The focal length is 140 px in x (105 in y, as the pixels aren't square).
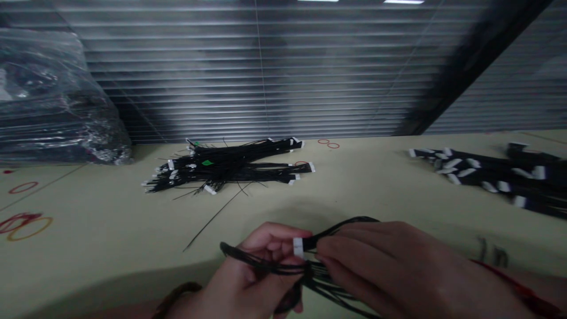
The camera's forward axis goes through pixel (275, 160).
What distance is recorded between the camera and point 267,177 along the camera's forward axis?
0.31 meters

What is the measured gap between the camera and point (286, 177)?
0.31 meters

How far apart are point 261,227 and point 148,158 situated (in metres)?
0.43

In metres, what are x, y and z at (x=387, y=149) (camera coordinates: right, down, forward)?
(0.338, -0.046, 0.426)

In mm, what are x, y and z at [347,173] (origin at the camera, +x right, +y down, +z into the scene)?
(166, 38, 326)

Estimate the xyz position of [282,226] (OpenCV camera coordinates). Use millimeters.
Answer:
(6, 84, 136)

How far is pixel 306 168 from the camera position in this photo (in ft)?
1.09

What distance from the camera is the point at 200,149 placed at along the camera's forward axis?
1.366 feet

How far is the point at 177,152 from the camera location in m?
0.43

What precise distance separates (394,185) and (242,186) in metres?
0.31

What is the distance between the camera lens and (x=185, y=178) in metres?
0.29

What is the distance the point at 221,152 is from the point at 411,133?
25.14 inches

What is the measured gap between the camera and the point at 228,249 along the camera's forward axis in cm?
12.6

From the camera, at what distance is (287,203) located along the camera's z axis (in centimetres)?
25.4

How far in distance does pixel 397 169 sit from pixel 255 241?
15.13 inches

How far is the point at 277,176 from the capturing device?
31.3cm
